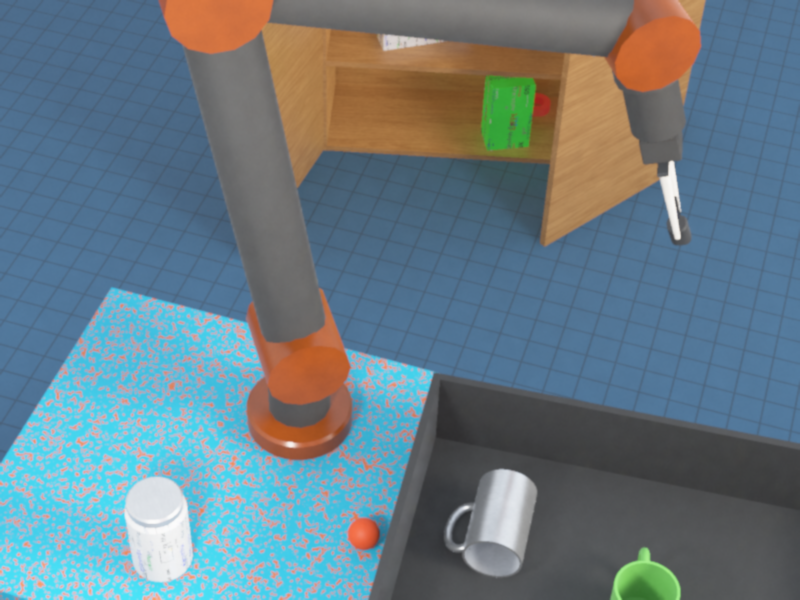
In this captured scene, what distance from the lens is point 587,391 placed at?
115.41 inches

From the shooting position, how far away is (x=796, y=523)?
1.97m

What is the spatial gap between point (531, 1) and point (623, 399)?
4.483 ft

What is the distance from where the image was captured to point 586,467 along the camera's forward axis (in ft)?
6.62

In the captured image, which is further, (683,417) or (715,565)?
(683,417)

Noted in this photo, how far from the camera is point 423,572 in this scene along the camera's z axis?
6.241 ft

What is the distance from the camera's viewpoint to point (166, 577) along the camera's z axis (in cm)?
187.4

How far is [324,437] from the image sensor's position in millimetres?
2001

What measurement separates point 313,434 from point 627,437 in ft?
1.31

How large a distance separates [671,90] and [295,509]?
693mm

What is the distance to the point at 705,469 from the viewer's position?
196.8 centimetres

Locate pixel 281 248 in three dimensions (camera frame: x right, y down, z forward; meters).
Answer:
(-0.134, -0.058, 1.767)

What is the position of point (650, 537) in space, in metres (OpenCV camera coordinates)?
(0.312, 0.296, 1.947)

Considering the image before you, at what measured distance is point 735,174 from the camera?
3.37 metres

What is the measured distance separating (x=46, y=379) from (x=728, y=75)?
170.9 centimetres

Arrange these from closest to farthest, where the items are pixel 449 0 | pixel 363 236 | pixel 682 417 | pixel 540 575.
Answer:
1. pixel 449 0
2. pixel 540 575
3. pixel 682 417
4. pixel 363 236

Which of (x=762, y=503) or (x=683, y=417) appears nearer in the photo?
(x=762, y=503)

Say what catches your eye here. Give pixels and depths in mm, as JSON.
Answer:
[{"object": "ball", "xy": [363, 533], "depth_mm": 1899}, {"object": "plug", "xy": [682, 231], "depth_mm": 1995}]
